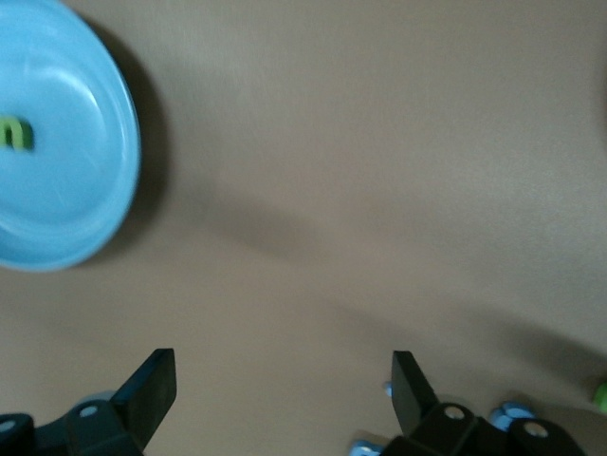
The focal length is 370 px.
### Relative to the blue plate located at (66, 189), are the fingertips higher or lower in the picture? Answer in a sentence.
In the picture, the fingertips appear lower than the blue plate located at (66, 189).

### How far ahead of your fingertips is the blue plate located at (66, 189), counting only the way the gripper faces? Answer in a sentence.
Projected onto the approach axis, the distance from the fingertips to the blue plate comes to 12.9cm.

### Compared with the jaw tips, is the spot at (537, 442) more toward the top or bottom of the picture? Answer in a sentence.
The spot at (537, 442) is nearer the bottom of the picture than the jaw tips.

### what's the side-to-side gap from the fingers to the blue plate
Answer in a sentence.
The lateral offset of the blue plate from the gripper fingertips is 17.8cm left.

